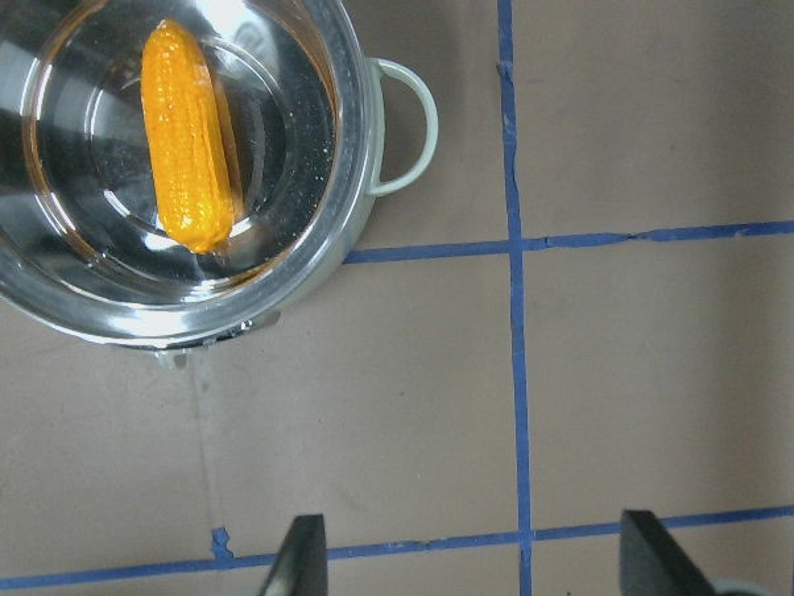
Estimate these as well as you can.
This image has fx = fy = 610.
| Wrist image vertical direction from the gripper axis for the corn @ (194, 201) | up |
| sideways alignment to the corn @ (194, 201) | 0.15 m to the left |
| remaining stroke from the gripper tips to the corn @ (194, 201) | 0.21 m |
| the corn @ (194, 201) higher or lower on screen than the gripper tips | higher |
